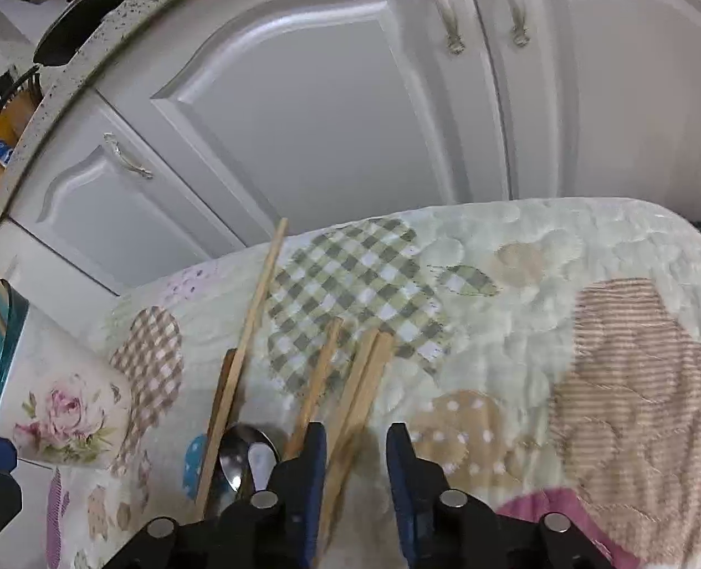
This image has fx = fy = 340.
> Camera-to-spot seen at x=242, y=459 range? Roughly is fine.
~14 cm.
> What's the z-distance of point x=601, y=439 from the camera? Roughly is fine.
~10 cm.
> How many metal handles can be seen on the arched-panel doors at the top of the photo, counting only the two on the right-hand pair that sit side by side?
There are two handles side by side.
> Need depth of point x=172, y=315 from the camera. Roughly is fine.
~24 cm.
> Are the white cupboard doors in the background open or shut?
The white cupboard doors are shut.
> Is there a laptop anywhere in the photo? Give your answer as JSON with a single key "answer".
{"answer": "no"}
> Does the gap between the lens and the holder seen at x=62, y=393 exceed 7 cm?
Yes.
